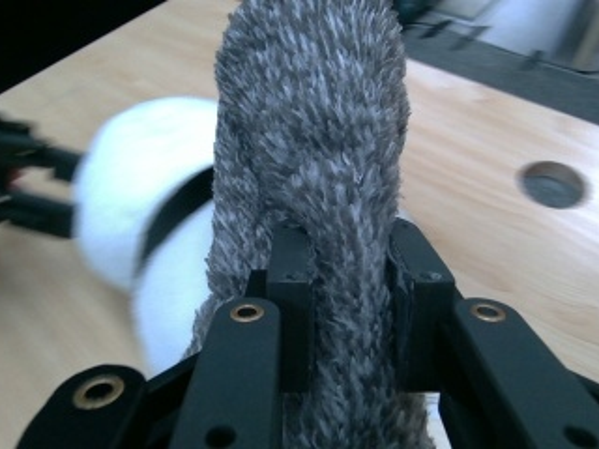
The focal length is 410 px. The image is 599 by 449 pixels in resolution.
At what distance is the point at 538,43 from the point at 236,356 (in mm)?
1788

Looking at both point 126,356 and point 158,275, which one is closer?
point 158,275

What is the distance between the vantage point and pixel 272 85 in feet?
0.309

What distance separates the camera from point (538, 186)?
0.315 metres

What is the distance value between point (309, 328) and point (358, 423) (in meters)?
0.023

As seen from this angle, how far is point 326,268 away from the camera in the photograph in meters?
0.087

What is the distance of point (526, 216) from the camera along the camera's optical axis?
29.7 cm

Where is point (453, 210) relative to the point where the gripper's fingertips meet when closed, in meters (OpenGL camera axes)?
(0.107, 0.019, -0.196)

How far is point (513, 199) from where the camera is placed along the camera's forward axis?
307mm

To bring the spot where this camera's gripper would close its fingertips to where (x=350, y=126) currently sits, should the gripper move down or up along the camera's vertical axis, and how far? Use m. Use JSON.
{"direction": "up", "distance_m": 0.030}

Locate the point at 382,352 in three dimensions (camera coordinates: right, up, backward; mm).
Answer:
(17, -26, -83)

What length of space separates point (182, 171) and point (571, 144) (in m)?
0.314

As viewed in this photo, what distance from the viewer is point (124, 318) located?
290mm

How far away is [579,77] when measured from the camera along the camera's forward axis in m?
1.324

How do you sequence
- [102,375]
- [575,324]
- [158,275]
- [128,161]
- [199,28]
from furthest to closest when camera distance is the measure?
1. [199,28]
2. [575,324]
3. [128,161]
4. [158,275]
5. [102,375]

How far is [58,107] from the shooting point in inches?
17.88

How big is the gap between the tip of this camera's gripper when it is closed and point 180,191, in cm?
12.2

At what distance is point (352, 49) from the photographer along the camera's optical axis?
0.092 metres

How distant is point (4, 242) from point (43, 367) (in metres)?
0.134

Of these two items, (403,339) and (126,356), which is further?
(126,356)

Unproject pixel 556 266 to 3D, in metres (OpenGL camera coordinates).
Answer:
(0.176, -0.029, -0.271)

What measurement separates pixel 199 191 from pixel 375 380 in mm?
148

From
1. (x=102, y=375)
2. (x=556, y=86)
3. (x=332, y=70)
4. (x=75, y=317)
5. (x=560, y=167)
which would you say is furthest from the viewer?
(x=556, y=86)

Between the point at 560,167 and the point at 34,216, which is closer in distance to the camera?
the point at 34,216

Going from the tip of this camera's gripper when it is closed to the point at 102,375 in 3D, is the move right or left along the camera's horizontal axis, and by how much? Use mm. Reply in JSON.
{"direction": "left", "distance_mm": 41}

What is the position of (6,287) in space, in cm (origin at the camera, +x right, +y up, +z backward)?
(-22.9, -4.9, -32.1)
